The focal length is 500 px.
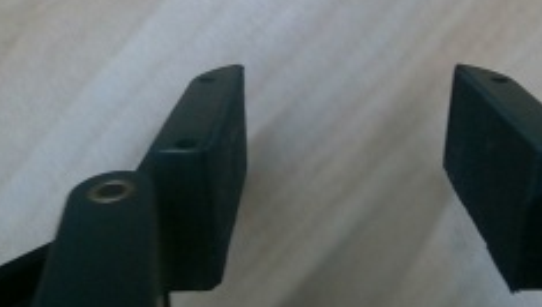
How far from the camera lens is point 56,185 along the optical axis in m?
0.12

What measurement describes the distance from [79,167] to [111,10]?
0.130 ft

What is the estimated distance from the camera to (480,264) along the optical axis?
106mm

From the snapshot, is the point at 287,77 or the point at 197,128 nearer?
the point at 197,128

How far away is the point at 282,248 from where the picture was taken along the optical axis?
0.11 meters

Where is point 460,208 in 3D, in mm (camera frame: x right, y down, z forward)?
(42, 12, 108)

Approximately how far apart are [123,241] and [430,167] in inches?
2.81

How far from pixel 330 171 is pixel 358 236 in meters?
0.01

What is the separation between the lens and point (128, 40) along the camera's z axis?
12.3 cm

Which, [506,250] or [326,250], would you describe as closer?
[506,250]

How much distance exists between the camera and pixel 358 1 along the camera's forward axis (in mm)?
122

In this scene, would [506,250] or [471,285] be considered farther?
[471,285]

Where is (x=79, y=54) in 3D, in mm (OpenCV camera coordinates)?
(-46, -24, 123)

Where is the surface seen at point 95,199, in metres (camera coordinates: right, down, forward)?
(-0.024, 0.006, 0.073)

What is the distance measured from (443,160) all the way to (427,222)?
0.049 ft

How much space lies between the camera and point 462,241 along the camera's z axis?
4.21 inches

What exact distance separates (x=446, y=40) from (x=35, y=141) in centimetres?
9.9

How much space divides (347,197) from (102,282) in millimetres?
63

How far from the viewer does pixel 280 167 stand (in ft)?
0.37

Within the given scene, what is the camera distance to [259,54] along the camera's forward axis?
0.394ft

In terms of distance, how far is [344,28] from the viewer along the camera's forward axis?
4.74 inches
